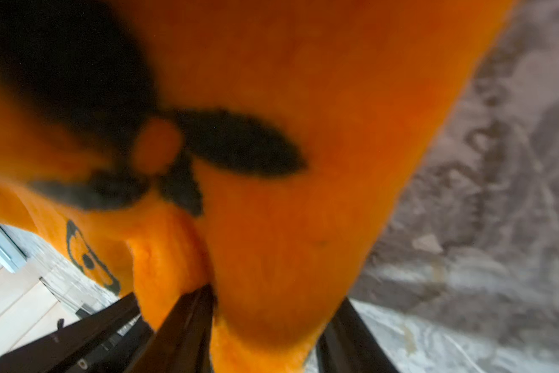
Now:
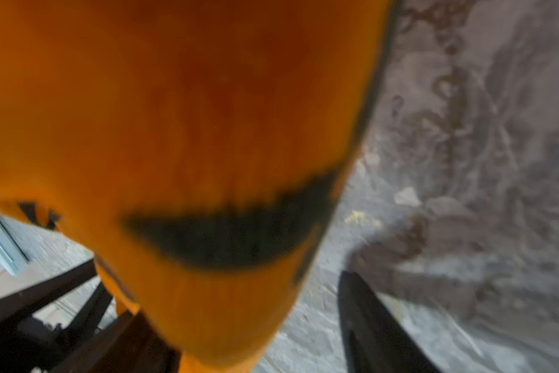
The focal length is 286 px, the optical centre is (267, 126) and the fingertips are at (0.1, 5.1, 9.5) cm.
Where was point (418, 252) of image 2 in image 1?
[436, 296]
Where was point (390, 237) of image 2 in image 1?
[406, 278]
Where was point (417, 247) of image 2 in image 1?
[435, 290]
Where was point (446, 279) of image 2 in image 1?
[466, 323]
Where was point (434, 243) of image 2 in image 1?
[455, 289]
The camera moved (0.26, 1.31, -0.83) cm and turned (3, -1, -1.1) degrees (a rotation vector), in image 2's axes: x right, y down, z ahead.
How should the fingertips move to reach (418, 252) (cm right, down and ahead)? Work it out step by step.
In image 1: (436, 296)
Lens distortion: small
With the camera's turn undone = (436, 296) rotated by (-3, 1, 1.1) degrees = (445, 322)
Disparity in y = 322 - 252 = 70 px
Pixels from centre = 322 - 126 = 196 px
Depth = (focal length · move down - pixels from centre · move ahead) / disparity = (286 · 1.31 - 196 · (-0.83)) / 70 = (374.66 - (-162.68)) / 70 = 537.34 / 70 = 7.7 cm
Right of the camera ≈ 4.1 cm
Down from the camera ≈ 3.2 cm
From the fingertips = (right, down, depth) - fingertips = (4.1, 3.2, 7.7) - (0.1, 5.1, 9.5) = (4.0, -1.9, -1.8) cm
If I closed now, would that point be between the fingertips? no
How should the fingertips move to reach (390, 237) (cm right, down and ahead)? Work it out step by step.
In image 1: (406, 278)
Lens distortion: small
With the camera's turn undone = (406, 278) rotated by (-3, 1, 1.1) degrees = (413, 302)
Disparity in y = 302 - 237 = 65 px
Pixels from centre = 302 - 126 = 176 px
Depth = (focal length · move down - pixels from centre · move ahead) / disparity = (286 · 1.31 - 176 · (-0.83)) / 65 = (374.66 - (-146.08)) / 65 = 520.74 / 65 = 8.0 cm
Right of the camera ≈ 3.5 cm
Down from the camera ≈ 2.9 cm
From the fingertips = (right, down, depth) - fingertips = (3.5, 2.9, 8.0) - (0.1, 5.1, 9.5) = (3.4, -2.2, -1.5) cm
If I closed now, would that point be between the fingertips? no
